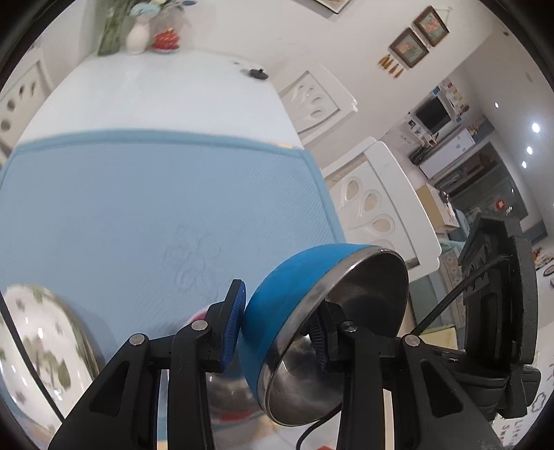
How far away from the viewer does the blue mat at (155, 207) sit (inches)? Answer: 10.9 inches.
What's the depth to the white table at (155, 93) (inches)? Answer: 15.5 inches.
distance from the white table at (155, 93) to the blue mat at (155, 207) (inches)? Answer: 14.1 inches.
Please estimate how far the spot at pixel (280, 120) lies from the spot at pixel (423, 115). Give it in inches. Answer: 158.0 inches.
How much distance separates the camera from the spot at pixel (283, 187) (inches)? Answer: 16.3 inches.
